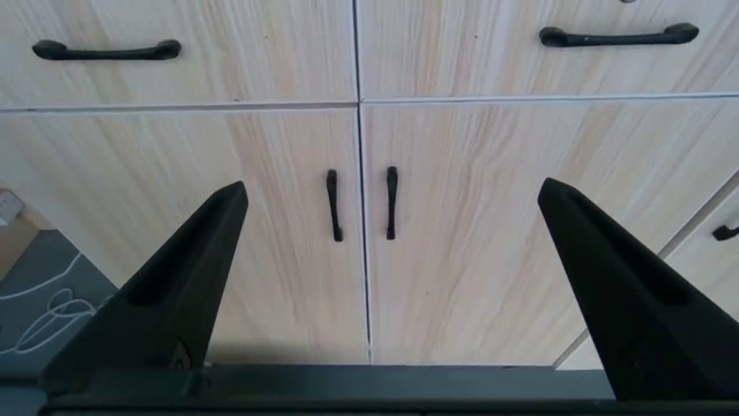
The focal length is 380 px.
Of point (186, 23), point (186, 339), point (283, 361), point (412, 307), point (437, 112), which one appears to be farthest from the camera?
point (283, 361)

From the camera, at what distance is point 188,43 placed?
0.333 metres

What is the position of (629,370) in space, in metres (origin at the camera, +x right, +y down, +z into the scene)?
(0.056, 0.035, 0.081)

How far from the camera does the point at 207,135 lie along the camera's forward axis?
1.362 feet

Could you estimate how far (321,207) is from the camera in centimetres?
51.6

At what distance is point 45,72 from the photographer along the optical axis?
0.354 m

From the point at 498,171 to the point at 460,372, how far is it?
67.0 centimetres

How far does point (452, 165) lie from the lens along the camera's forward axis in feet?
1.526

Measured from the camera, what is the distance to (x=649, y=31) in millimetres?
345

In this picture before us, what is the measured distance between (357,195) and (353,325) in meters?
0.433

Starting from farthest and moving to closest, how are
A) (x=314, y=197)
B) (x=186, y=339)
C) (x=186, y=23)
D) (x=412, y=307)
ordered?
(x=412, y=307), (x=314, y=197), (x=186, y=23), (x=186, y=339)

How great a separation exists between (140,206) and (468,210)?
45.2 centimetres

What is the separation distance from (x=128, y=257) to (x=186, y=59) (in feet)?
1.394

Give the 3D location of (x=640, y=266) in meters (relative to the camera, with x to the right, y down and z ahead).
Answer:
(0.063, 0.014, 0.088)

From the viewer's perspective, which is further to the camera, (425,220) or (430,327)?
(430,327)

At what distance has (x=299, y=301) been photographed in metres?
0.746

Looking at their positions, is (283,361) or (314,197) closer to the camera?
(314,197)

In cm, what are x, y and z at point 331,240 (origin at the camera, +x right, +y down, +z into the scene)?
(-5.8, 5.2, 58.1)

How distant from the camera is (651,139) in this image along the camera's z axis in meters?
0.443

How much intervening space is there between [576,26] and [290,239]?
0.441m

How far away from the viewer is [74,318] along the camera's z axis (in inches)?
44.84

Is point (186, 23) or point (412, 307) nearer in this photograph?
point (186, 23)

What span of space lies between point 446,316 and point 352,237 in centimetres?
35.1
